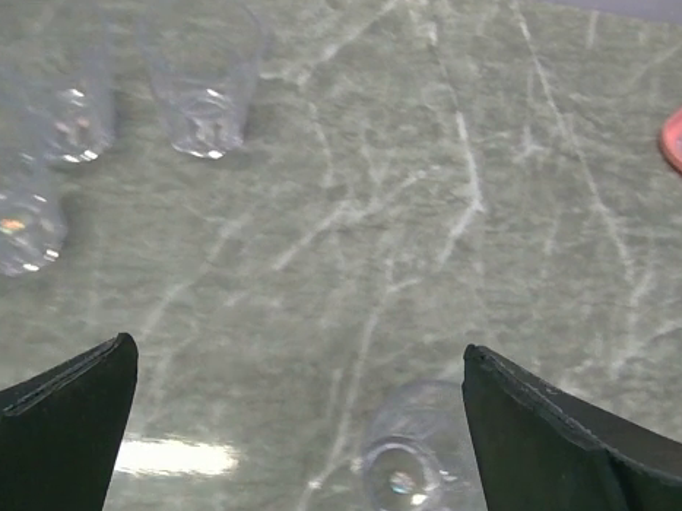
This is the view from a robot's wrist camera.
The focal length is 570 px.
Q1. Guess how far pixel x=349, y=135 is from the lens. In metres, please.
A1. From the viewpoint of this photo, pixel x=349, y=135 is 0.479 m away.

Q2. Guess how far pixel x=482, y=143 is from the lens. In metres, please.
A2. From the viewpoint of this photo, pixel x=482, y=143 is 0.501 m away.

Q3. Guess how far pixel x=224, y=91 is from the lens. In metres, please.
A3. From the viewpoint of this photo, pixel x=224, y=91 is 0.460 m away.

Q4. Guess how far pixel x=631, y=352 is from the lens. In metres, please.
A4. From the viewpoint of this photo, pixel x=631, y=352 is 0.432 m away.

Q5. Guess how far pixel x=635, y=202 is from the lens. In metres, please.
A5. From the viewpoint of this photo, pixel x=635, y=202 is 0.504 m away.

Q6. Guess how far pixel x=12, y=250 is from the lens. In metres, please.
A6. From the viewpoint of this photo, pixel x=12, y=250 is 0.376 m away.

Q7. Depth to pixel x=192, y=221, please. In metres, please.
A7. The depth at pixel x=192, y=221 is 0.415 m.

